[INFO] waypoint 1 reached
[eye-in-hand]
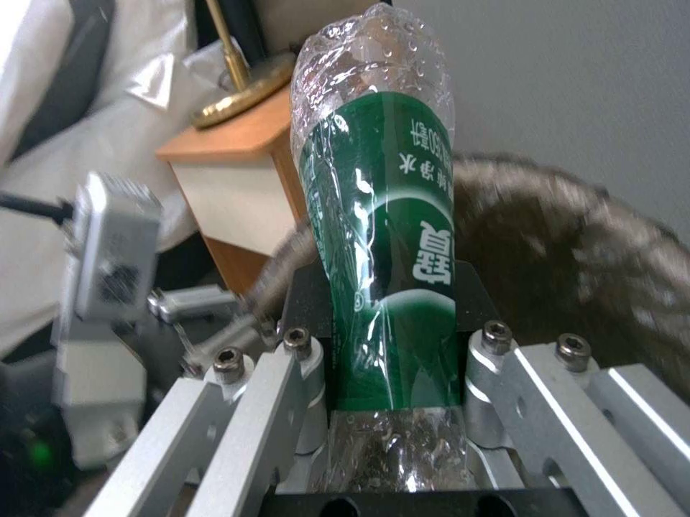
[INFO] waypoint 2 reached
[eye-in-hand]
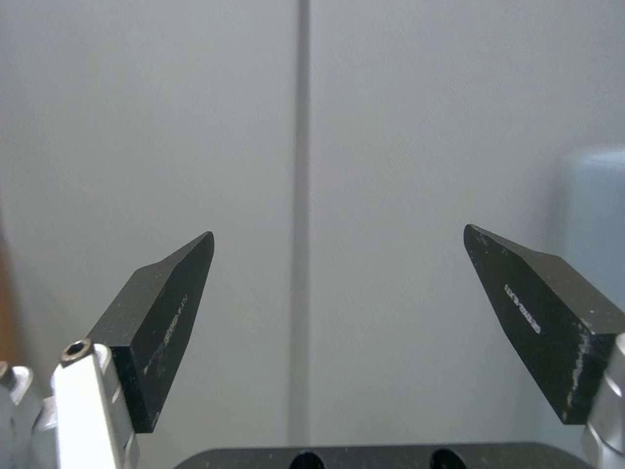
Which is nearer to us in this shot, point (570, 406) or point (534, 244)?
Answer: point (570, 406)
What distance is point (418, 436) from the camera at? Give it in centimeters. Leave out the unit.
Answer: 41.6
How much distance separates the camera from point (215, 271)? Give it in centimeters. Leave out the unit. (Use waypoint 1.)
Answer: 80.8
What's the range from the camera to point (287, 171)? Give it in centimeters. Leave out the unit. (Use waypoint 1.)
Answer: 45.4
